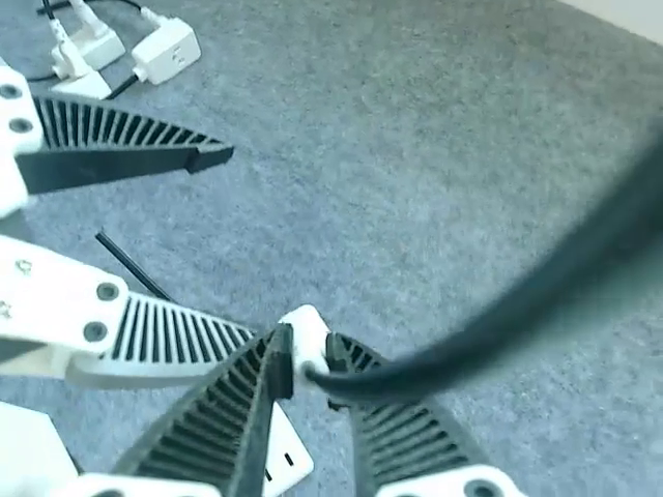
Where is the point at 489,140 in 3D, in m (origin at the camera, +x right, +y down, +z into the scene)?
(0.103, -0.076, 0.327)

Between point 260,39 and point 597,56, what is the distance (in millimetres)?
259

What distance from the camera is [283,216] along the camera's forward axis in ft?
1.01

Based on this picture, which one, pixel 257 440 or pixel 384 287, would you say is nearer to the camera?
pixel 257 440

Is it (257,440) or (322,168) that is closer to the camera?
(257,440)

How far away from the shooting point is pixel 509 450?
0.25 m

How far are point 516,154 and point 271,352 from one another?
266mm

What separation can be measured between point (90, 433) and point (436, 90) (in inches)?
12.44

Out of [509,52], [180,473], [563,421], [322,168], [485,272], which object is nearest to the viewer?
[180,473]

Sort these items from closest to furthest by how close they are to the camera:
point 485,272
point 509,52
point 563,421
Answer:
point 563,421 → point 485,272 → point 509,52

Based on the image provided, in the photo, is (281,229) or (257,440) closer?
(257,440)

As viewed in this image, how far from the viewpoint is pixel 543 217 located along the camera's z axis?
0.991ft

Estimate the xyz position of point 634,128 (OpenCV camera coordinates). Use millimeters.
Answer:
(205, -85, 328)

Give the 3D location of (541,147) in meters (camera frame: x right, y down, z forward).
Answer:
(0.137, -0.070, 0.324)

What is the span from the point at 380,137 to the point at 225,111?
0.12 m

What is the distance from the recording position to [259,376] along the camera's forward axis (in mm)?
104

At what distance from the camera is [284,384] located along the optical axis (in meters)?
0.11

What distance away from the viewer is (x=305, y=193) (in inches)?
12.44

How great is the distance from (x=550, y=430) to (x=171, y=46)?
14.05 inches

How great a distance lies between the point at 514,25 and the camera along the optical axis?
369mm

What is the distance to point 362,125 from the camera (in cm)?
33.6

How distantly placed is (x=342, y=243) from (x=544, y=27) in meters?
0.24

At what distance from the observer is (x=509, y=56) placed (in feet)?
1.17
